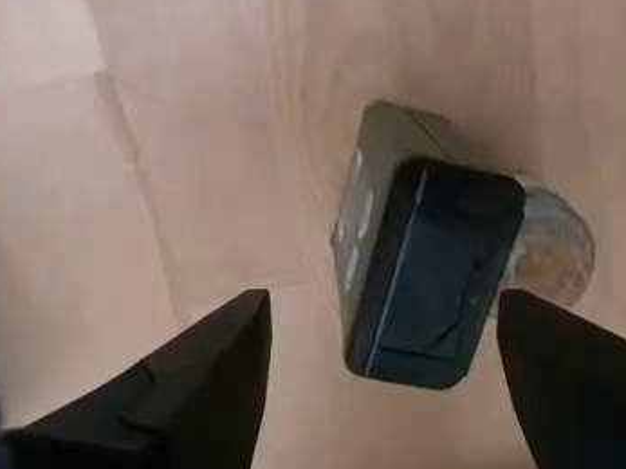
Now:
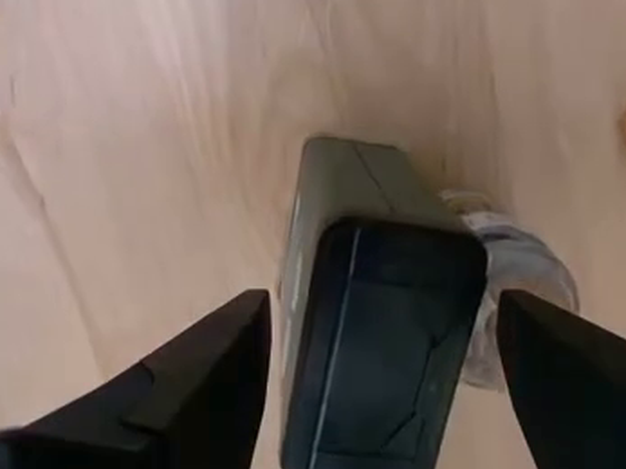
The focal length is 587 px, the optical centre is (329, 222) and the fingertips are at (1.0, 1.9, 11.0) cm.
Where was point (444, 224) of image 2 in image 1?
[494, 169]
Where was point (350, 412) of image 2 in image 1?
[406, 316]
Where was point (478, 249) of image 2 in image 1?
[520, 192]
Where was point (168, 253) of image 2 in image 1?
[240, 198]
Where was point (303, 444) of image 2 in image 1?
[366, 342]
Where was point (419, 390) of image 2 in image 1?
[462, 303]
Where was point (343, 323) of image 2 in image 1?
[408, 242]
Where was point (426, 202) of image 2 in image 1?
[478, 154]
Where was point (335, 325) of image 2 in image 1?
[401, 243]
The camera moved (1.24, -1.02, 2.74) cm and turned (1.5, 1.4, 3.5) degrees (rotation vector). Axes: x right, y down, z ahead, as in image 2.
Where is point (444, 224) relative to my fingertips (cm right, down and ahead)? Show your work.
In image 1: (494, 169)
Lens distortion: small
Without the rotation = (494, 169) rotated by (-1.5, -1.4, -3.5) degrees = (475, 175)
Parallax in y = 175 - 224 = -49 px
Pixels from centre = 175 - 222 = -47 px
Depth = (focal length * move down - pixels from centre * move ahead) / parallax = (587 * (-1.02) - (-47) * 2.74) / (-49) = (-598.74 - (-128.78)) / (-49) = -469.96 / (-49) = 9.6 cm
Right of the camera = (x - centre x) * depth / focal length = (444 - 329) * 9.6 / 587 = 1.9 cm
Down from the camera = (y - centre y) * depth / focal length = (224 - 222) * 9.6 / 587 = 0.0 cm
From the fingertips = (right, down, depth) - fingertips = (1.9, 0.0, 9.6) - (1.0, 1.9, 11.0) = (0.9, -1.9, -1.4) cm
If I closed now, would that point be between the fingertips? no
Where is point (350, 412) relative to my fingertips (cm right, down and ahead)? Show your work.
In image 1: (406, 316)
Lens distortion: small
Without the rotation = (406, 316) rotated by (-1.5, -1.4, -3.5) degrees = (398, 327)
Parallax in y = 327 - 412 = -85 px
Pixels from centre = 327 - 222 = 105 px
Depth = (focal length * move down - pixels from centre * move ahead) / parallax = (587 * (-1.02) - 105 * 2.74) / (-85) = (-598.74 - 287.7) / (-85) = -886.44 / (-85) = 10.4 cm
Right of the camera = (x - centre x) * depth / focal length = (350 - 329) * 10.4 / 587 = 0.4 cm
Down from the camera = (y - centre y) * depth / focal length = (412 - 222) * 10.4 / 587 = 3.4 cm
From the fingertips = (right, down, depth) - fingertips = (0.4, 3.4, 10.4) - (1.0, 1.9, 11.0) = (-0.6, 1.5, -0.6) cm
If I closed now, would that point be between the fingertips? maybe
